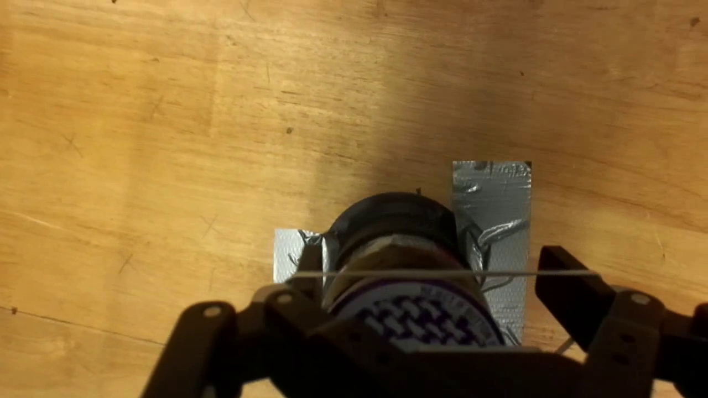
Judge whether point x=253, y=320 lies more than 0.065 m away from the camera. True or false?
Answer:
True
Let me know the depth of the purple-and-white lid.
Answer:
0.136 m
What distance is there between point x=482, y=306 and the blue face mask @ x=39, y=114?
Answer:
Blue face mask not found
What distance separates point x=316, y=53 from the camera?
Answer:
0.253 m
